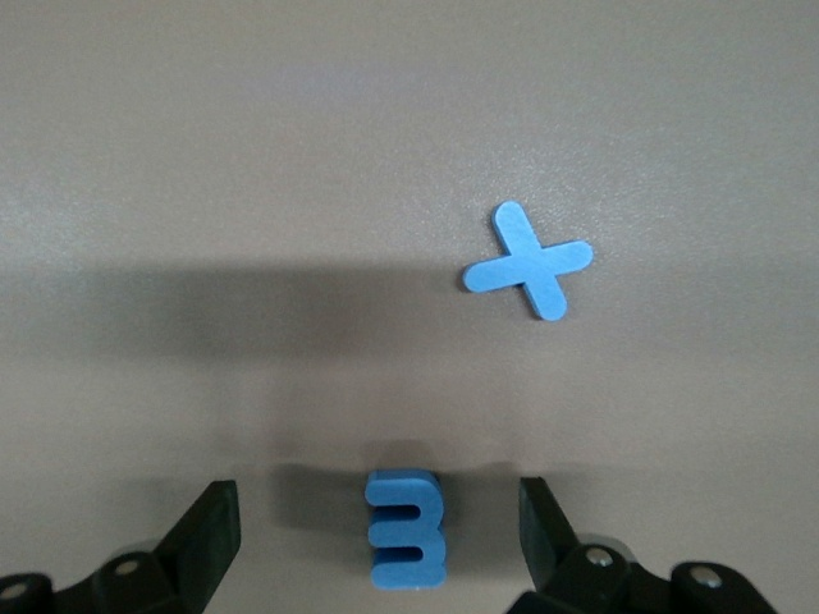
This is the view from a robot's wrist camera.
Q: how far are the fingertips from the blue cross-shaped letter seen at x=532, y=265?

Approx. 8.8 cm

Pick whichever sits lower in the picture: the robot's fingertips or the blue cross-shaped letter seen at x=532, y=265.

The robot's fingertips

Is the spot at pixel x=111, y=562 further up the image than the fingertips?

No

